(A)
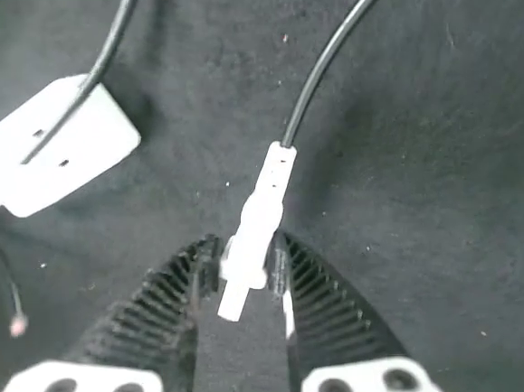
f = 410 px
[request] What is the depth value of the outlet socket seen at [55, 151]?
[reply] ~13.2 centimeters
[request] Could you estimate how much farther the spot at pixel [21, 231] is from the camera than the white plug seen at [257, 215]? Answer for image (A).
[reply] ~4.8 centimeters
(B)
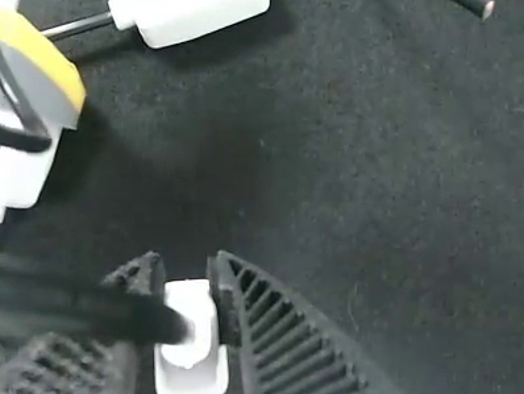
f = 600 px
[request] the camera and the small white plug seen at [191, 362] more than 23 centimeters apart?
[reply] no
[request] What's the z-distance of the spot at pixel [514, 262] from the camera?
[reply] ~19.3 centimeters
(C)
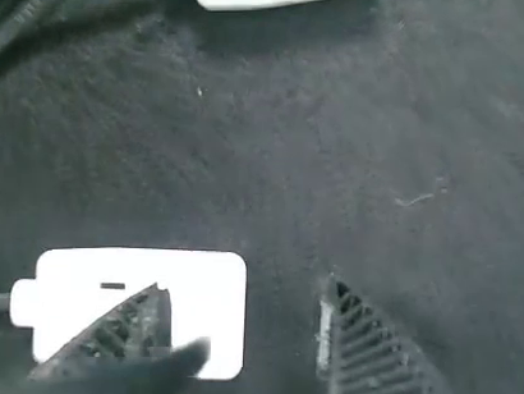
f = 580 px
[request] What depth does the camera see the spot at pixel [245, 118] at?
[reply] ~15.3 centimeters
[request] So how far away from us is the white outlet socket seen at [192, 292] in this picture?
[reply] ~13.9 centimeters
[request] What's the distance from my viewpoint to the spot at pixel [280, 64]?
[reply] ~15.5 centimeters
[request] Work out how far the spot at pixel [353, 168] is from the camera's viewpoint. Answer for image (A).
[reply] ~14.7 centimeters
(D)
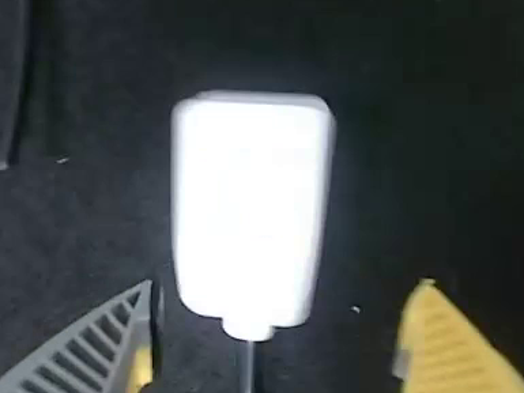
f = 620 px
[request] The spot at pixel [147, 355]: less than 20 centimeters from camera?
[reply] yes
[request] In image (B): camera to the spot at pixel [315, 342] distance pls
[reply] ~10.2 centimeters
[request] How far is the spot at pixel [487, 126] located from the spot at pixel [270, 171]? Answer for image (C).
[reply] ~5.8 centimeters
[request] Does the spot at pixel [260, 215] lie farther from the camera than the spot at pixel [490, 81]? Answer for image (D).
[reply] no
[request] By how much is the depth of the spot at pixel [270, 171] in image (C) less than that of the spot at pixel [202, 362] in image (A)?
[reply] 3.9 centimeters
